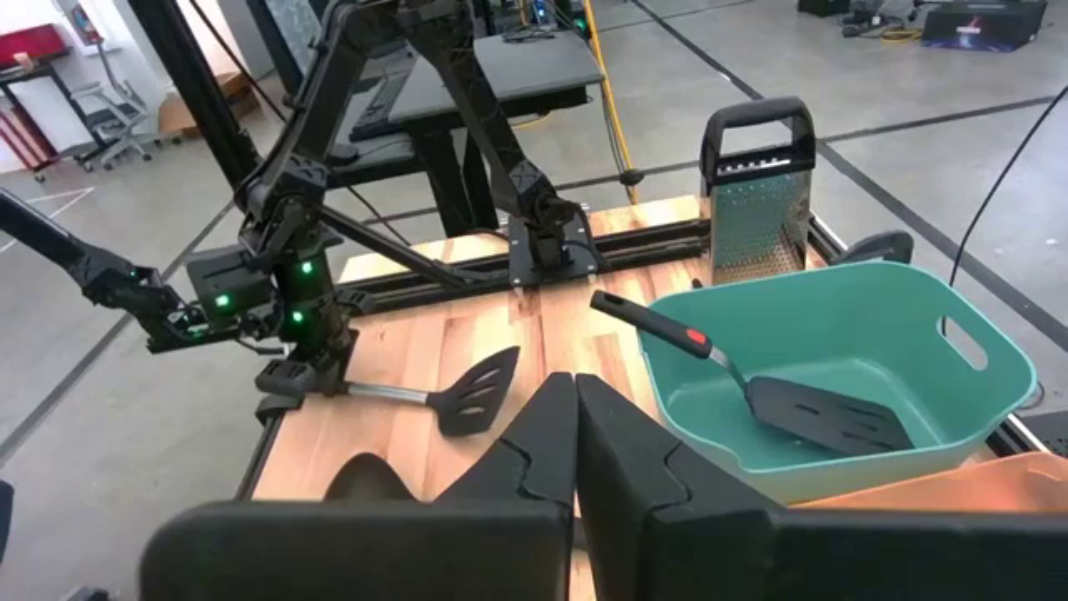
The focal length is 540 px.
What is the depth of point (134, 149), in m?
5.274
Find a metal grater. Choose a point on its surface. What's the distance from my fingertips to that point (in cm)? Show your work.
Where the fingertips would meet: at (582, 396), depth ≈ 10.9 cm
Metal grater: at (760, 189), depth ≈ 59.0 cm
Forward = object depth - fingertip depth = 59.0 - 10.9 = 48.1 cm
Right of the fingertips ≈ 24.2 cm
Down from the fingertips ≈ -14.5 cm
Distance = sqrt(forward^2 + right^2 + down^2) = sqrt(48.1^2 + 24.2^2 + (-14.5)^2) = 55.8 cm
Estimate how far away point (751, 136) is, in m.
0.586
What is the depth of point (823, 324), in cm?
54.8
